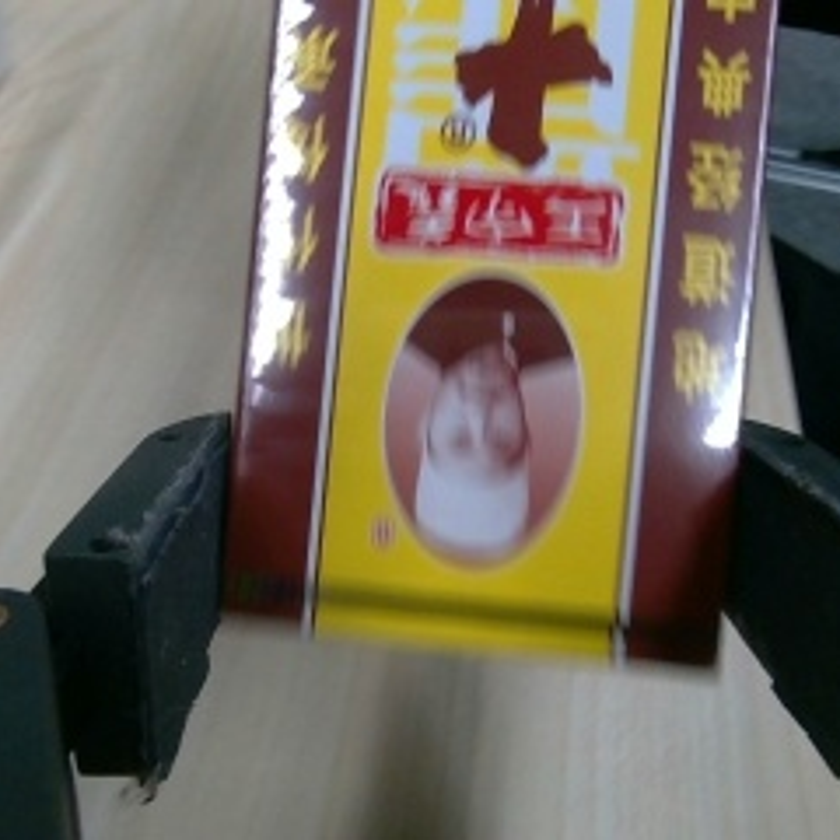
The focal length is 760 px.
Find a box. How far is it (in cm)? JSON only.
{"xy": [491, 386], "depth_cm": 8.3}
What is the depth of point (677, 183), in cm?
8.2
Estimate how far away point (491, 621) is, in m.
0.084
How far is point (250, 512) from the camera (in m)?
0.086
